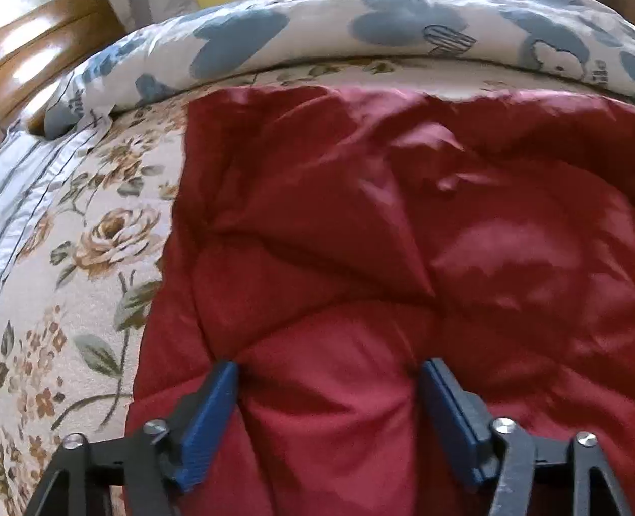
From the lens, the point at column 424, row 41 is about 451 mm away.
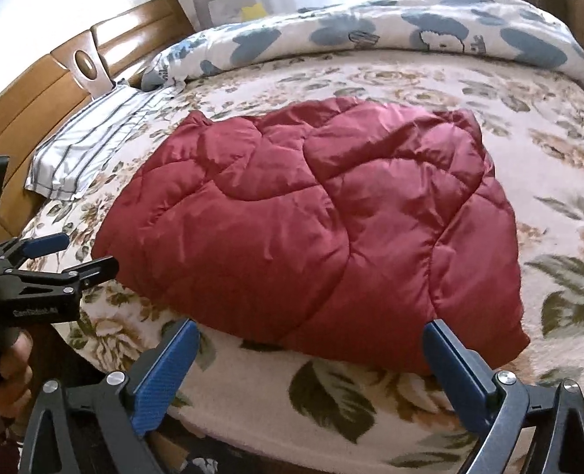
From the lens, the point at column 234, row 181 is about 255 mm away.
